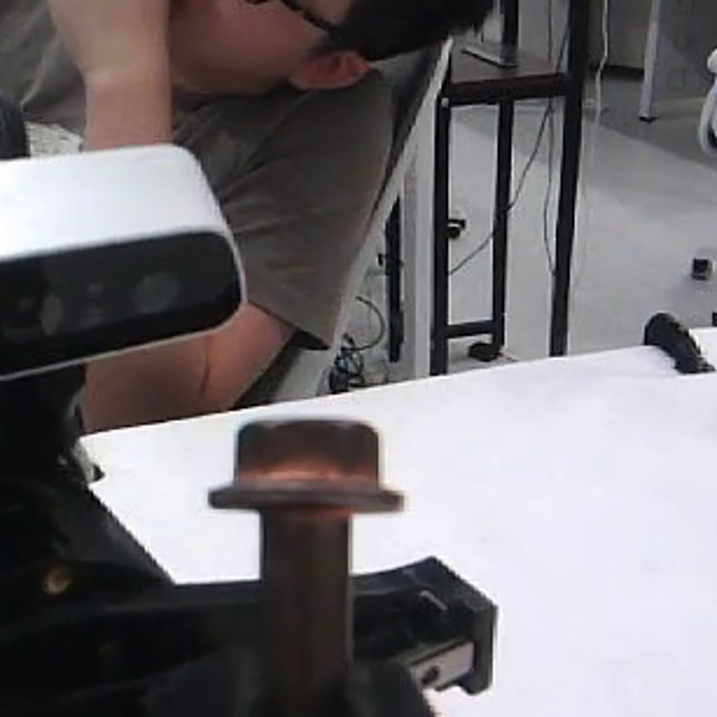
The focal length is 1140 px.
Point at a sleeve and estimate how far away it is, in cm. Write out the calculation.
Pixel: (300, 199)
Edge pixels: (265, 309), (331, 93)
Size in the image = √((331 - 265)² + (309 - 93)²) = 226 px
Actual size ≈ 15.5 cm
Depth = focal length · actual size / size in the image = 1140 · 15.5 / 226 = 78.2 cm
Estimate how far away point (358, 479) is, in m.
0.103
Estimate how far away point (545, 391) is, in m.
0.733
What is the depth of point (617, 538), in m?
0.579
